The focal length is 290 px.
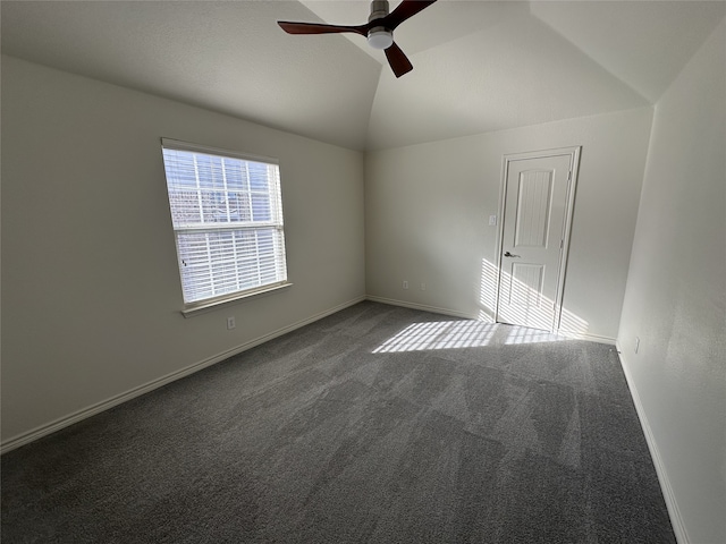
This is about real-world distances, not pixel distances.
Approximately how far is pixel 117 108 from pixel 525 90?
11.1ft

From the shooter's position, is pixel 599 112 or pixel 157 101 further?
pixel 599 112

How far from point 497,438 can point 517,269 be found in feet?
7.36

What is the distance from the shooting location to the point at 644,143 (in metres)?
2.72

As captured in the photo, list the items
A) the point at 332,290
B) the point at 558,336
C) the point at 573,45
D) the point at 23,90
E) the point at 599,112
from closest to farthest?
the point at 23,90 → the point at 573,45 → the point at 599,112 → the point at 558,336 → the point at 332,290

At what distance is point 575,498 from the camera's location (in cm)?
146

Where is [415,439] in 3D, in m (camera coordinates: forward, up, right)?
(1.87, -1.07, 0.34)

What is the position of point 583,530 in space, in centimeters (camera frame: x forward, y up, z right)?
(132, -116, 99)

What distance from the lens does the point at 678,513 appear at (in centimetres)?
132

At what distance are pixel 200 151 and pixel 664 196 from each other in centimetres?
367

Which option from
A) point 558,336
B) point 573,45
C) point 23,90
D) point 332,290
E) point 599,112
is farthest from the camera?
point 332,290

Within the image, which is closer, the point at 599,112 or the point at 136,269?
the point at 136,269

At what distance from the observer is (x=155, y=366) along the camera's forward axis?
96.4 inches

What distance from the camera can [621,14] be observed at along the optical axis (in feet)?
5.89

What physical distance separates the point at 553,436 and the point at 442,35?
3.08 m

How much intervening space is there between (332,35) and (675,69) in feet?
8.18

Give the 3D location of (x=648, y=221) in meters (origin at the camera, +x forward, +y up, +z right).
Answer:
(2.46, 0.42, 2.39)

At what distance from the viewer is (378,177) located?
14.4ft

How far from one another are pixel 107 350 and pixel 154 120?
1.77 metres

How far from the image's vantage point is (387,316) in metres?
4.10

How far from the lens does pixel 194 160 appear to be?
8.31 ft

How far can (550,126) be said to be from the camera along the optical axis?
10.2ft
